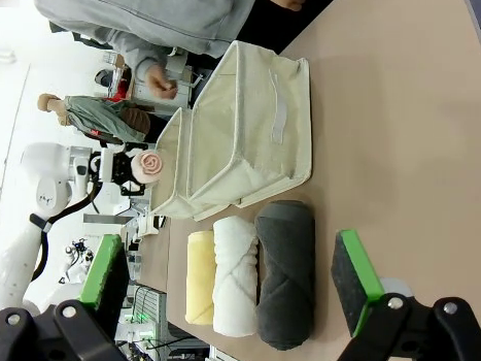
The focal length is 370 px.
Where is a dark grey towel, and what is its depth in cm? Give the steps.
Location: (284, 224)
Edges: (265, 276), (314, 275)
Size in the image = √((314 − 265)² + (276 − 275)²) = 49 px
Real size ≈ 6.8 cm
Distance from the camera = focal length × real size / size in the image = 370 × 6.8 / 49 = 51.3 cm
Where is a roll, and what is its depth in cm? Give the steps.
Location: (237, 276)
Edges: (216, 276), (257, 277)
Size in the image = √((257 − 216)² + (277 − 276)²) = 41 px
Real size ≈ 7.3 cm
Distance from the camera = focal length × real size / size in the image = 370 × 7.3 / 41 = 65.9 cm
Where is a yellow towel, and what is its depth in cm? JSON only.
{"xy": [200, 281], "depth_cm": 78.7}
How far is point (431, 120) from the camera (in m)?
0.368
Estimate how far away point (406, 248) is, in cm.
36.7
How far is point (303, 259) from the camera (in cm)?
49.6
